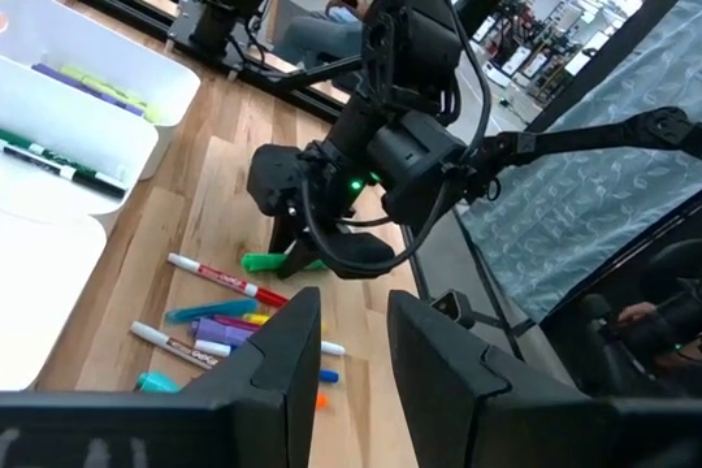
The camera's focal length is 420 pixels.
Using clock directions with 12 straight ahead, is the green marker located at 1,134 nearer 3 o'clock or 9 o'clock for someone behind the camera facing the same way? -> 9 o'clock
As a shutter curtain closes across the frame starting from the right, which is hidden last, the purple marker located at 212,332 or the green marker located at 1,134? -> the green marker
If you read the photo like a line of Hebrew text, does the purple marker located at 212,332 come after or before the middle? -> after
